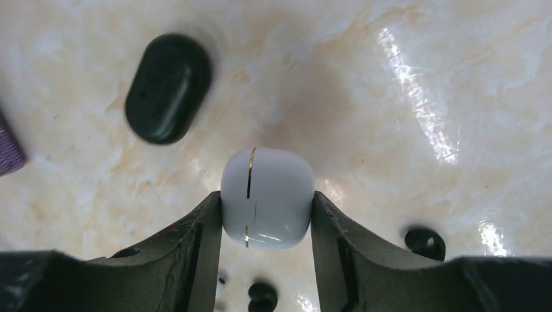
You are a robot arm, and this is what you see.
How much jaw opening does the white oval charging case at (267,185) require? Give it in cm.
4.2
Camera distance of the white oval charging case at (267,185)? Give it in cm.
12.4
